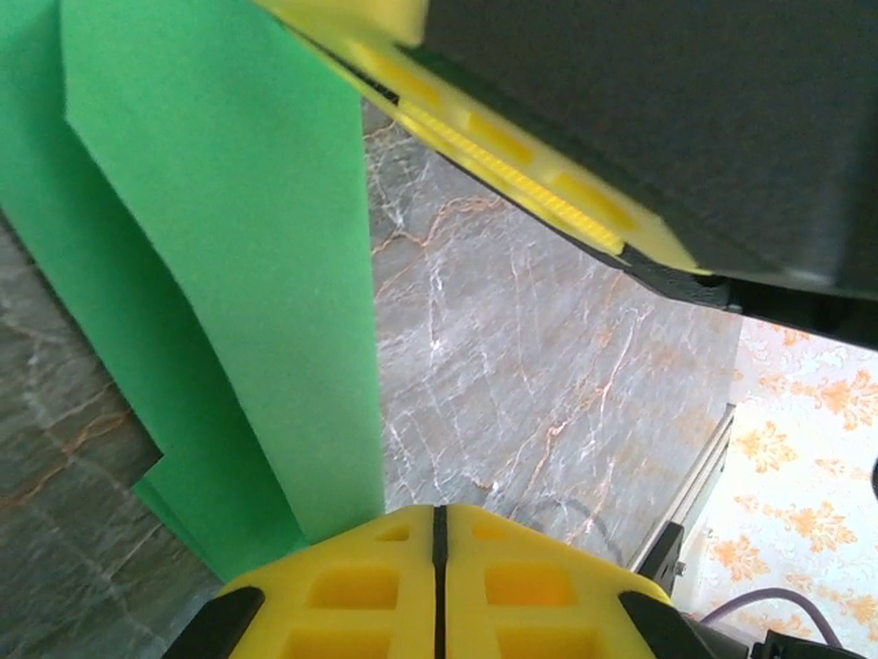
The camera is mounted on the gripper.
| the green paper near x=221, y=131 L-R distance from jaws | Left by 3 centimeters. |
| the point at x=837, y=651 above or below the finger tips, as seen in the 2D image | Below. |
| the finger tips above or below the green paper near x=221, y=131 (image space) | Below. |
